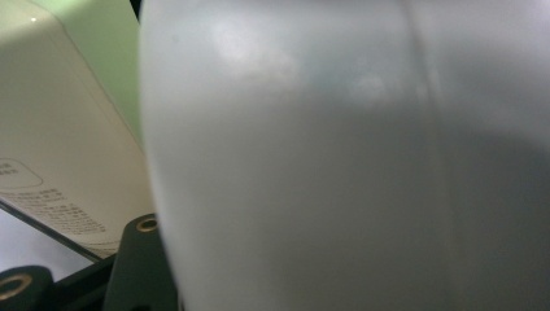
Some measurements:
In terms of distance to the camera, which is greater: point <99, 227> or point <100, 108>?
(a) point <100, 108> (b) point <99, 227>
(b) point <99, 227>

Let me check the distance from point <99, 227> to point <47, 106>.
(a) 3.1cm (b) 1.4cm (c) 14.2cm (d) 6.6cm
(d) 6.6cm

farther from camera: point <44, 196> or point <29, 77>?
(a) point <44, 196> (b) point <29, 77>
(a) point <44, 196>

Which one is deeper in the image, point <66, 189> or point <47, 106>?
(a) point <47, 106> (b) point <66, 189>
(b) point <66, 189>

how far away is point <18, 134> from the camera in this shot
(a) 7.9cm (b) 16.8cm
(a) 7.9cm

Measure the straight-line distance from point <66, 189> to point <18, 134>.
(a) 2.8cm (b) 5.7cm (c) 1.4cm (d) 11.7cm
(a) 2.8cm

